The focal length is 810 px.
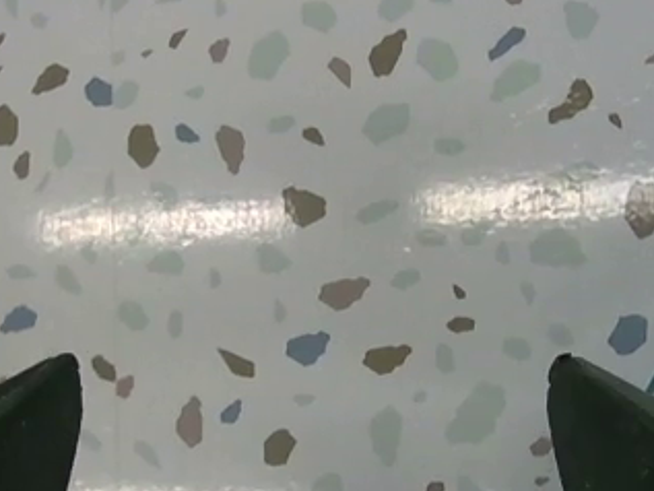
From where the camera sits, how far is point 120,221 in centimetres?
34.9

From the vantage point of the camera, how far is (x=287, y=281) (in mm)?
327

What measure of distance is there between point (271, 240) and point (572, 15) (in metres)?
0.143

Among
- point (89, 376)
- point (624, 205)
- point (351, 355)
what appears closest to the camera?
point (624, 205)

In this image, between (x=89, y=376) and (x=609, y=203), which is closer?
(x=609, y=203)

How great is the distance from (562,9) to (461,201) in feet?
0.264

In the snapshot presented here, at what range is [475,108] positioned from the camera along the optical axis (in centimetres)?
31.3

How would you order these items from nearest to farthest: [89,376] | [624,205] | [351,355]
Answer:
1. [624,205]
2. [351,355]
3. [89,376]

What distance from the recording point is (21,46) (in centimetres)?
36.9

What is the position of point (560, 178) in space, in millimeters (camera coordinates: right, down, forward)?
(86, -25, 302)

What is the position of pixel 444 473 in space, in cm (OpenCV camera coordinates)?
(4.5, 8.7, 30.5)

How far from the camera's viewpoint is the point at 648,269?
0.292 metres

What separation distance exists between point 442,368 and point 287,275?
7.2 centimetres

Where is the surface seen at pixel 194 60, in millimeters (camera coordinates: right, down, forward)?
(-56, -78, 346)

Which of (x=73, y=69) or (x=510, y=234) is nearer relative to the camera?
(x=510, y=234)

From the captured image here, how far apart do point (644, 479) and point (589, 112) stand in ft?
0.718

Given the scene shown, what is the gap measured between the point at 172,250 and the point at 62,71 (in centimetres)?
9.8

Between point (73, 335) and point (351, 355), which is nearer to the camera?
point (351, 355)

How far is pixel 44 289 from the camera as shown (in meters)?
0.356

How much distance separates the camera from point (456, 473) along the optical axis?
30.3 cm

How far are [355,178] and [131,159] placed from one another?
100 millimetres

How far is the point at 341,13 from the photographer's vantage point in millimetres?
330

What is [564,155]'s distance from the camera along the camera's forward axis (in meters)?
0.303
